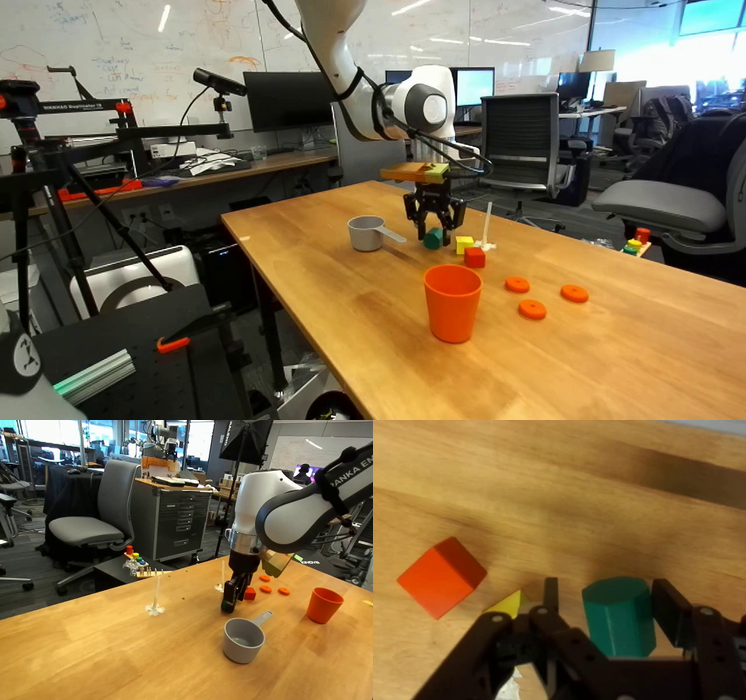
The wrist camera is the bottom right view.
What's the 3D distance point column 467, row 591 to the green block seen at column 620, row 618 (centimeters)?
8.4 cm.
What's the camera's distance to point column 479, row 590 (centimeters)?
18.8 cm.
Would point column 477, row 476 be more than 9 cm from the camera in this shot?
Yes.
At what distance from the camera does the green block seen at column 620, row 618 appear (centimeters)?
14.9 cm.
Point column 558, row 452 or point column 560, row 619, which one's closer?
Point column 560, row 619.
Which is more close to camera, point column 735, row 634 or point column 467, row 591?
Point column 735, row 634.
